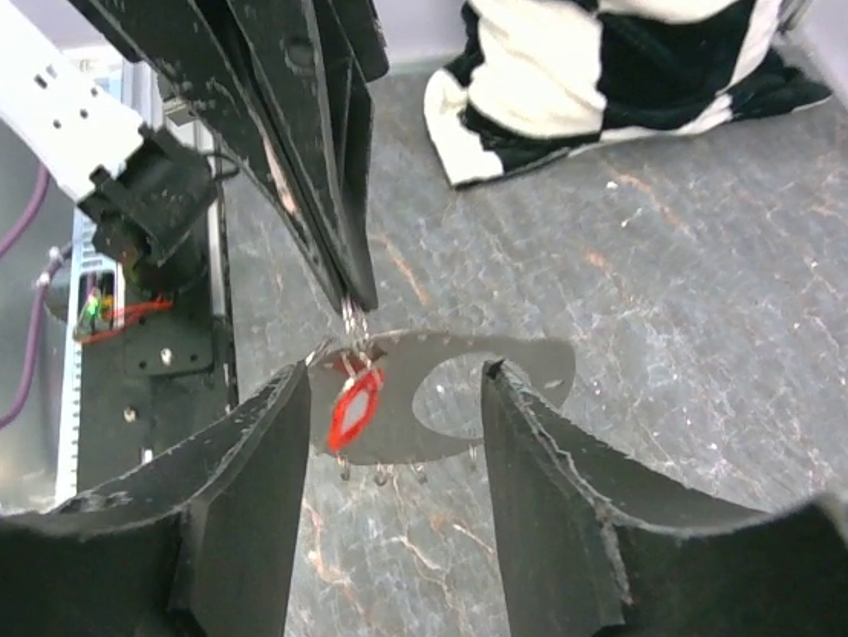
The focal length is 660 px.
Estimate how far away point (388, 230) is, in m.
0.614
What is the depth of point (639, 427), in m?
0.534
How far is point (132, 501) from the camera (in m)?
0.073
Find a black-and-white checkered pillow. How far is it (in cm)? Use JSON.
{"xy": [619, 20], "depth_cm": 56.0}
